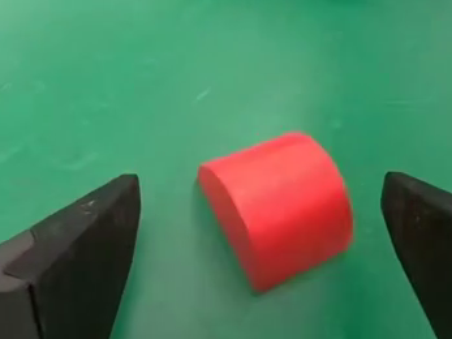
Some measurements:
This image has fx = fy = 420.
1. please estimate depth for the red half-round @ (278, 206)
Roughly is fine.
10 centimeters
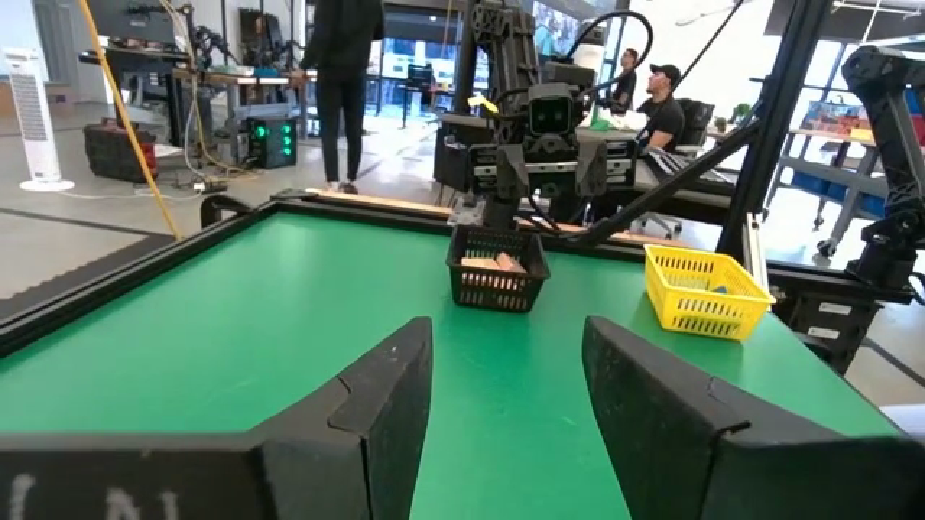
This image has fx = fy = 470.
2. please estimate depth for the black tray @ (477, 291)
Roughly is fine.
50 centimeters
